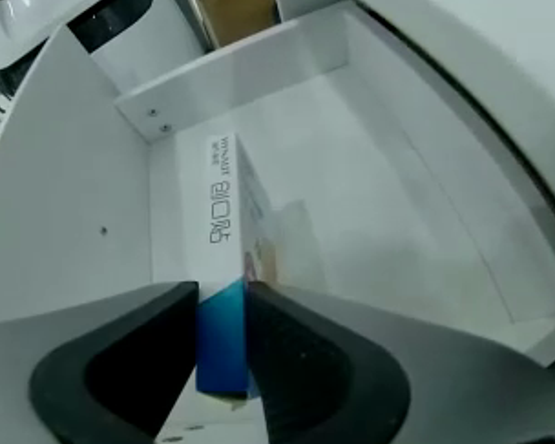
**Less than 4 inches between the lens and point (415, 242)? (yes/no)**
No.

**Is point (263, 156) at less than 5 inches from the camera? (yes/no)**
No.

**Which is further into the scene, point (134, 205) or point (225, 322)?**
Point (134, 205).

**Check whether the distance from the camera to point (119, 39) exceeds 40 inches. (yes/no)**
No.

**Depth of point (190, 183) from the viewer? I need it in inches. Round it.**
11 inches.

**Estimate depth: point (479, 116). I need it in inches. Round it.**
6 inches.

**Estimate the true distance between point (479, 116) and point (190, 183). I need it in inches. Round it.**
11 inches.

